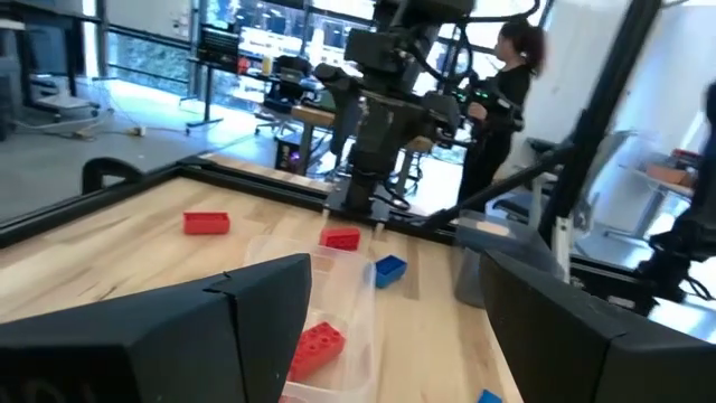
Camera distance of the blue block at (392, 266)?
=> Roughly 53.5 centimeters
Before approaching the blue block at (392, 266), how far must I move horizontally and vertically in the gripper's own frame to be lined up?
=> Right: 3.3 centimeters, then down: 21.3 centimeters
